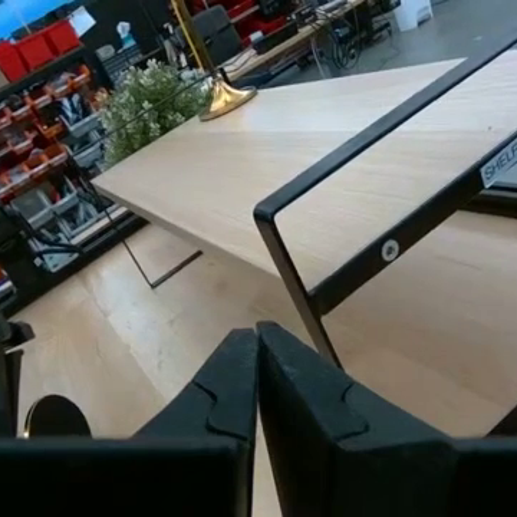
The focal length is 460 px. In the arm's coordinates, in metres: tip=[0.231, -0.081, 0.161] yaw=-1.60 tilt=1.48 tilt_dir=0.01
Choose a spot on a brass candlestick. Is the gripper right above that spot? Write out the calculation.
Brass candlestick: pixel (229, 98)
Where the gripper would land: below the picture
Error right in the picture ≈ 0.014 m
Error up in the picture ≈ 0.415 m
Picture right, in the arm's axes = (cos(yaw), sin(yaw)) = (cos(-1.60), sin(-1.60)) = (-0.029, -1.000)
Picture up, in the arm's axes = (-sin(yaw), cos(yaw)) = (1.000, -0.029)
Move = error right · picture right + error up · picture up = 0.014 · (-0.029, -1.000) + 0.415 · (1.000, -0.029) = (0.415, -0.026) m
Target = tip + move = (0.231, -0.081) + (0.415, -0.026) = (0.646, -0.107) m
Distance to move = √(0.415² + (-0.026)²) = 0.416 m
Lined up (within 0.02 m)? 0.416 ≥ 0.02, so no
